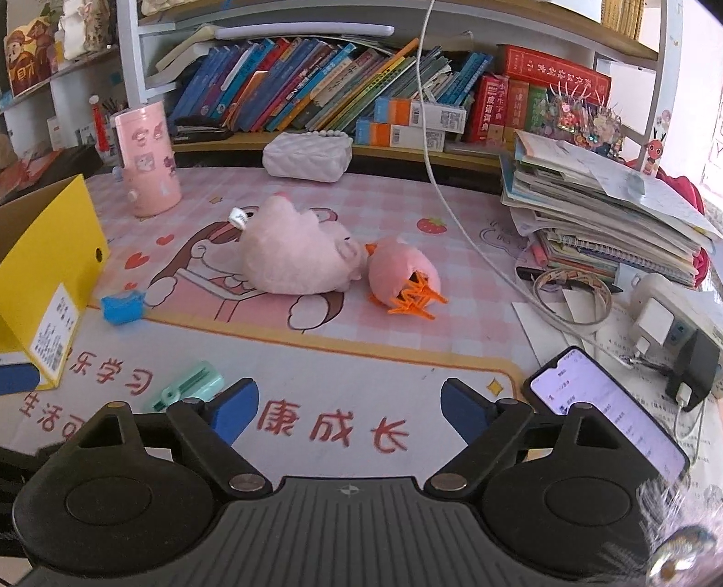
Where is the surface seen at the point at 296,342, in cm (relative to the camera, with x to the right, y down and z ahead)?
(-5.1, 3.9, 26.7)

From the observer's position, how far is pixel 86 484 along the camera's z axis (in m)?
0.04

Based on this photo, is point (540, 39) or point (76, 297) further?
point (540, 39)

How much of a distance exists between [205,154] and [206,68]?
0.18m

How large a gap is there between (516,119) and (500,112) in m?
0.05

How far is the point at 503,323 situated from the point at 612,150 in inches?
17.47

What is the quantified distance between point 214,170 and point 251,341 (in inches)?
16.52

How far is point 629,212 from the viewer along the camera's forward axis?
0.913 feet

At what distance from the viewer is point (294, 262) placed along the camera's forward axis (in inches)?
10.60

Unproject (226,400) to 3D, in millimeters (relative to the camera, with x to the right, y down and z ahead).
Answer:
(-47, 37, 108)

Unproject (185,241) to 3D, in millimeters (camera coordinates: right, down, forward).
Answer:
(-214, -65, 376)

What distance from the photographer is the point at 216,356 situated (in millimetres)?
252

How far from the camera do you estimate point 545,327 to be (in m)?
0.29

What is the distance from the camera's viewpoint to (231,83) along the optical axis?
53.4 cm

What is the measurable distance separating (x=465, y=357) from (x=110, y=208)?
578 millimetres

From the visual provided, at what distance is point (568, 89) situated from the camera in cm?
44.0

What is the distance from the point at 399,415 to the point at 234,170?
19.92 inches

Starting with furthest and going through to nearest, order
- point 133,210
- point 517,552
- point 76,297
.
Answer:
point 133,210 > point 76,297 > point 517,552

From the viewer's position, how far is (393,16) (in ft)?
1.57

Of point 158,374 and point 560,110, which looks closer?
point 158,374

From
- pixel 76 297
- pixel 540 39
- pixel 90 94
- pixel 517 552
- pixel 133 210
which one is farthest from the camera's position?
pixel 90 94

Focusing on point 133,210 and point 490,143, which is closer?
point 133,210

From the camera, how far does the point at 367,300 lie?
1.011 feet
